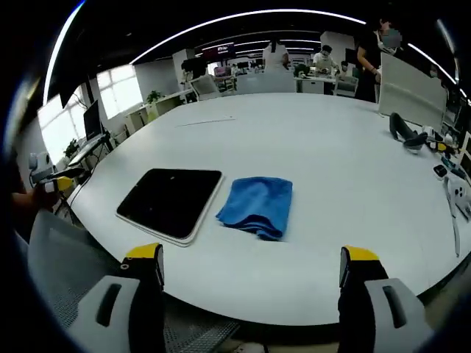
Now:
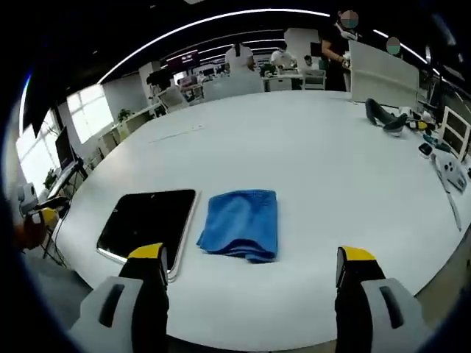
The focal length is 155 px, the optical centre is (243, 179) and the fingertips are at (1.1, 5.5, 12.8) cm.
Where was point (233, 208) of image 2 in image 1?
[253, 191]
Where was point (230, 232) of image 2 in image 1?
[247, 210]
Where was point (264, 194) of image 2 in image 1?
[282, 183]
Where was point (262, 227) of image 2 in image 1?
[276, 210]
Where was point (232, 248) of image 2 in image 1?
[247, 223]
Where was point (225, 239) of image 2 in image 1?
[242, 215]
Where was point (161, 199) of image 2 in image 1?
[187, 177]
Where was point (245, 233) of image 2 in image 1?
[260, 212]
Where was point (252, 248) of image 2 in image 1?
[264, 224]
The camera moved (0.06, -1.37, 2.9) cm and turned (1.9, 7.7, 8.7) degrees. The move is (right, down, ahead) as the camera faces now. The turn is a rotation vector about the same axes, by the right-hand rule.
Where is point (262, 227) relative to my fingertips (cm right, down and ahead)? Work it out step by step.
Match in image 1: (276, 210)
Lens distortion: too large to triangulate
Depth ≈ 17.3 cm
Right of the camera ≈ 2.2 cm
Down from the camera ≈ 5.6 cm
From the fingertips = (right, down, depth) - fingertips = (2.2, 5.6, 17.3) - (1.1, 5.5, 12.8) = (1.1, 0.1, 4.5) cm
Between the fingers? no
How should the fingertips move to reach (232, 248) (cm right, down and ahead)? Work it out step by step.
Match in image 1: (247, 223)
Lens distortion: too large to triangulate
Depth ≈ 16.5 cm
Right of the camera ≈ -1.2 cm
Down from the camera ≈ 7.9 cm
From the fingertips = (right, down, depth) - fingertips = (-1.2, 7.9, 16.5) - (1.1, 5.5, 12.8) = (-2.3, 2.4, 3.7) cm
Between the fingers? no
